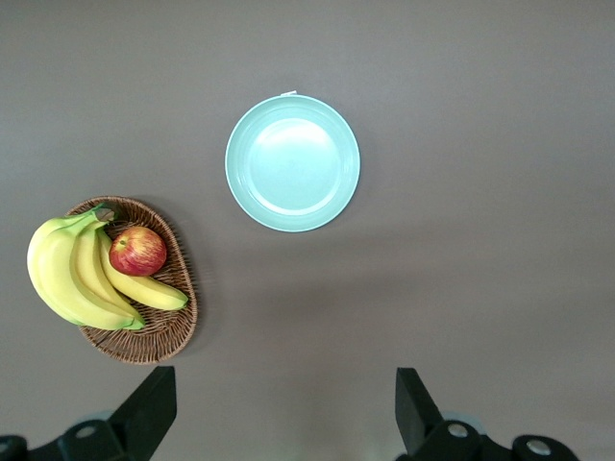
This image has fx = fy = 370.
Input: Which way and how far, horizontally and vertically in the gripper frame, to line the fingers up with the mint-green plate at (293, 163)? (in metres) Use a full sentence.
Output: The in-plane displacement from the gripper axis to the mint-green plate at (293, 163) amounts to 0.016 m left and 0.134 m up.
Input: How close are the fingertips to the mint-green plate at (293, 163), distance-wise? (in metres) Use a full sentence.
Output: The mint-green plate lies roughly 0.435 m from the fingertips.
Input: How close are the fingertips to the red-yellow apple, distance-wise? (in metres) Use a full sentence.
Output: The red-yellow apple lies roughly 0.441 m from the fingertips.
